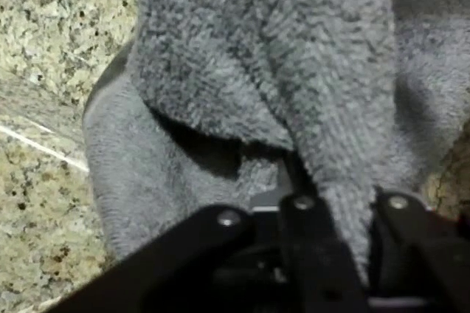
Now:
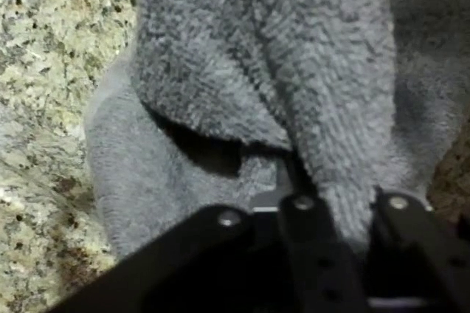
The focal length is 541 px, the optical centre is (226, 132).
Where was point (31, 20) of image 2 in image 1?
[93, 28]
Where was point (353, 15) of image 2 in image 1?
moved
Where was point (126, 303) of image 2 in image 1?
on the gripper
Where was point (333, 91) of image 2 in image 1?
moved
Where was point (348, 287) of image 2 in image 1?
on the gripper
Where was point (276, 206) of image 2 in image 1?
on the gripper
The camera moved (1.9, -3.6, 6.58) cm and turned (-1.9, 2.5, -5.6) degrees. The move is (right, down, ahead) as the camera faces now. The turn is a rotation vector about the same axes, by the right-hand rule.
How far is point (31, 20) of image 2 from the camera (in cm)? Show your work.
Same point in image 1: (93, 28)
Lens distortion: small
With the camera's turn undone = (93, 28) rotated by (1.9, -2.5, 5.6) degrees = (79, -6)
Parallax in x = 79 - 31 = 48 px
Pixels from centre = 79 - 226 = -147 px
Depth = (focal length × move right - pixels from centre × move ahead) / parallax = (541 × 1.9 - (-147) × 6.58) / 48 = (1027.9 - (-967.26)) / 48 = 1995.16 / 48 = 41.6 cm
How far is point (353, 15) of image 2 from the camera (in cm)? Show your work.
Same point in image 1: it moved, so can't triangulate
Estimated depth ≈ 13.4 cm
